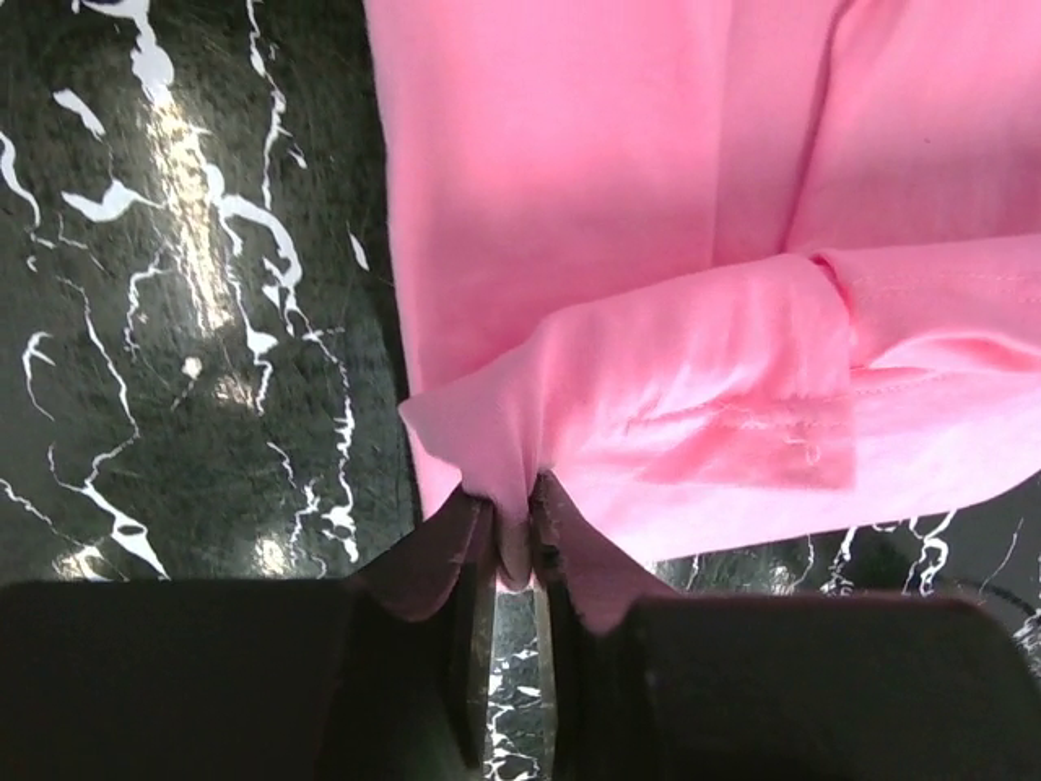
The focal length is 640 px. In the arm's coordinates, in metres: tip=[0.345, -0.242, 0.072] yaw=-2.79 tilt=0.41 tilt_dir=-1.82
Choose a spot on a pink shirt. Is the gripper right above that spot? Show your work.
Pink shirt: pixel (718, 244)
Going straight down, the gripper lands at: (514, 478)
Error right in the image ≈ 0.074 m
Error up in the image ≈ 0.037 m
Image right, in the arm's axes = (cos(yaw), sin(yaw)) = (cos(-2.79), sin(-2.79)) = (-0.939, -0.344)
Image up, in the arm's axes = (-sin(yaw), cos(yaw)) = (0.344, -0.939)
Move = error right · image right + error up · image up = 0.074 · (-0.939, -0.344) + 0.037 · (0.344, -0.939) = (-0.057, -0.060) m
Target = tip + move = (0.345, -0.242) + (-0.057, -0.060) = (0.288, -0.302) m
Distance to move = √((-0.057)² + (-0.060)²) = 0.083 m
Lined up (within 0.02 m)? 0.083 ≥ 0.02, so no
